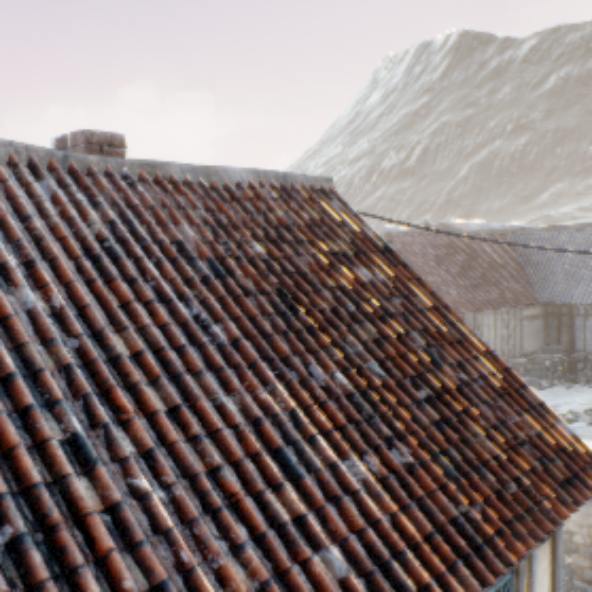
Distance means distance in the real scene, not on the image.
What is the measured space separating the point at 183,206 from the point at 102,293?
179 cm

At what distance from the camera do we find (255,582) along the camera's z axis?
3.43 m

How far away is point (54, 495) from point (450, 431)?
11.5ft

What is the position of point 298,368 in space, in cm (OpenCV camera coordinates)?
(-2, 55, 510)

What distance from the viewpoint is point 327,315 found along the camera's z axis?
603 centimetres

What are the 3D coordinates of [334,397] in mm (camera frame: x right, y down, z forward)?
(243, 766, 5121)

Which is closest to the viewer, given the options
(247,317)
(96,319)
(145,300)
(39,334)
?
(39,334)

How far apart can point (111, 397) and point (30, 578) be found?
1237mm

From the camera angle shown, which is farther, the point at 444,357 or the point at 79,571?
the point at 444,357

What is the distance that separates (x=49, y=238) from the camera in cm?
454

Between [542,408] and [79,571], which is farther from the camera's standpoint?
[542,408]

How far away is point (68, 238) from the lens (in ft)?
15.0

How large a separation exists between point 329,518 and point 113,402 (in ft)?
4.82

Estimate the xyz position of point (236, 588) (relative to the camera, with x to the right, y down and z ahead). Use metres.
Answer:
(-0.31, 1.46, 3.29)

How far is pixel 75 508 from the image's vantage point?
308 cm

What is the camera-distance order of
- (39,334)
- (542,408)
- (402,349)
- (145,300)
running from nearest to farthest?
(39,334)
(145,300)
(402,349)
(542,408)

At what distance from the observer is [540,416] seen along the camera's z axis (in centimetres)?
694

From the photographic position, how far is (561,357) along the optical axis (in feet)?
91.0

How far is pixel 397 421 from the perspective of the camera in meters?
5.45

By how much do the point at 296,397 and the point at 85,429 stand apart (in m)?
1.74

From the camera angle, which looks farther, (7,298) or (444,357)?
(444,357)

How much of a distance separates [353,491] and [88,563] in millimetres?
1963

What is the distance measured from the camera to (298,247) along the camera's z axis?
6.67 m
